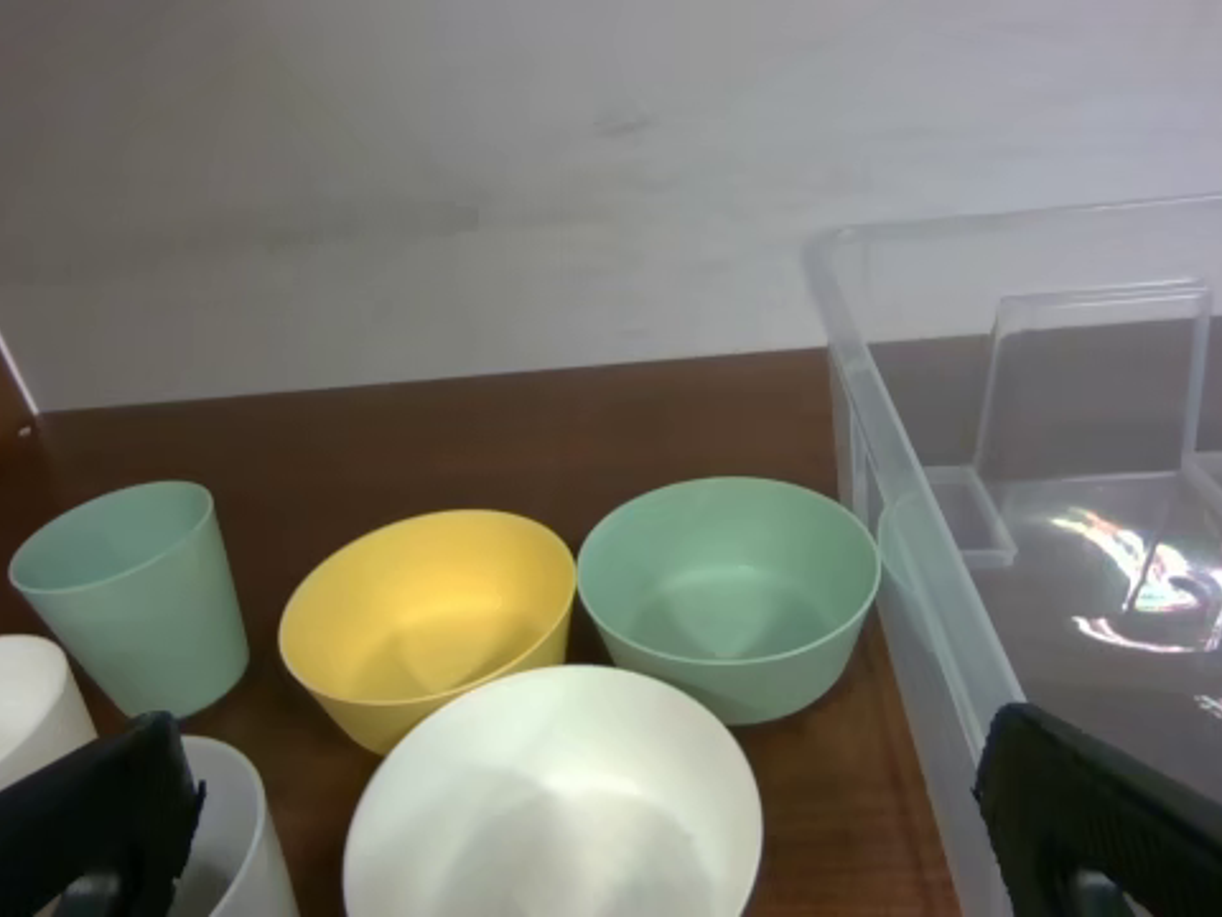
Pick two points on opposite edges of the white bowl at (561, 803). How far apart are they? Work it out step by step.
True span ~ 11.8 cm
Opposite edges: (367, 792), (757, 792)
Span in the image = 757 - 367 = 390 px
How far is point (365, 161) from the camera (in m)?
0.576
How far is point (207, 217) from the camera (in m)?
0.606
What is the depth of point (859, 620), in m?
0.298
